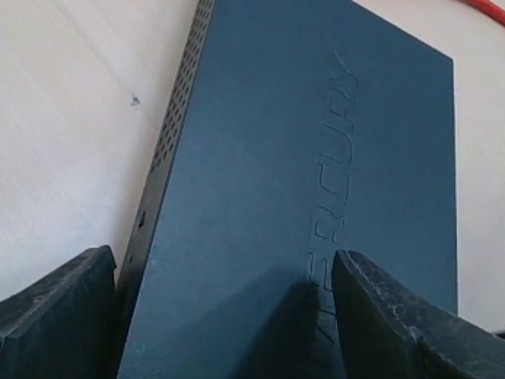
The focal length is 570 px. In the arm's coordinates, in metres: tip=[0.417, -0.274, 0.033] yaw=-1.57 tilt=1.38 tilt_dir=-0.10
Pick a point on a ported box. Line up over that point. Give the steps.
Ported box: pixel (305, 145)
Spot straight below the gripper: (223, 259)
Offset right in the image ≈ 0.023 m
Offset up in the image ≈ 0.038 m
Image right, in the arm's axes = (cos(yaw), sin(yaw)) = (cos(-1.57), sin(-1.57)) = (0.001, -1.000)
Image up, in the arm's axes = (-sin(yaw), cos(yaw)) = (1.000, 0.001)
Move = offset right × image right + offset up × image up = 0.023 × (0.001, -1.000) + 0.038 × (1.000, 0.001) = (0.038, -0.023) m
Target = tip + move = (0.417, -0.274) + (0.038, -0.023) = (0.455, -0.297) m
Distance to move = √(0.038² + (-0.023)²) = 0.044 m
Already lined up (within 0.02 m)? 0.044 ≥ 0.02, so no
